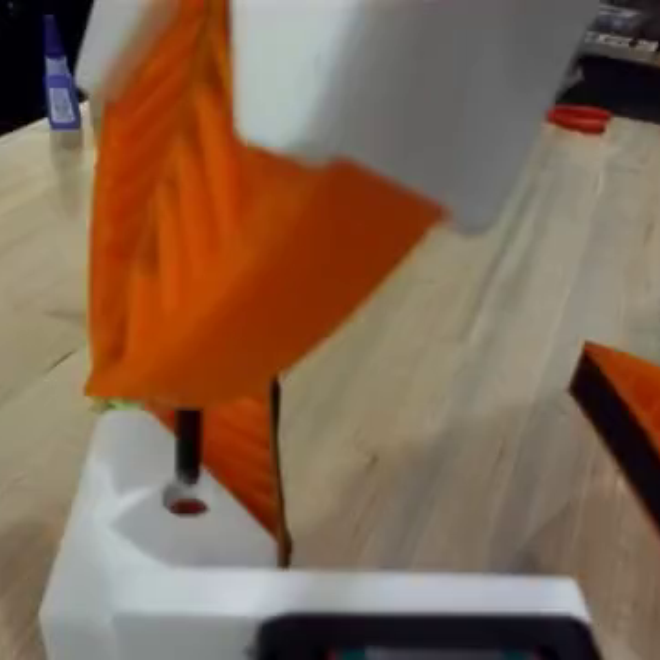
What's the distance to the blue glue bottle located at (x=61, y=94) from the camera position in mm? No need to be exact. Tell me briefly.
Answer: 734 mm from the camera.
